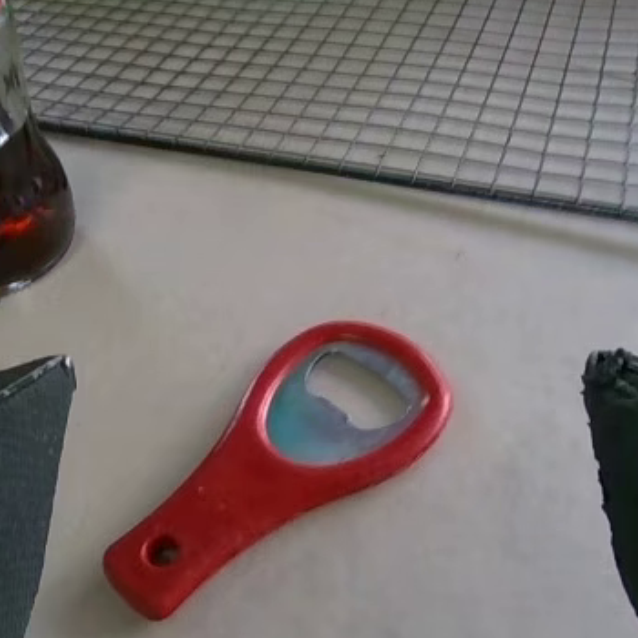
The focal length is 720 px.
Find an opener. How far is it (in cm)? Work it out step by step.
Pixel: (283, 460)
Edge pixels: (105, 566), (423, 354)
Apparent size = sqrt((423 - 105)^2 + (566 - 354)^2) = 382 px
Real size: about 9.2 cm
Depth = focal length * real size / apparent size = 720 * 9.2 / 382 = 17.3 cm
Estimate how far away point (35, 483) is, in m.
0.087
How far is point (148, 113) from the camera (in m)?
0.285
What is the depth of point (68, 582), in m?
0.154
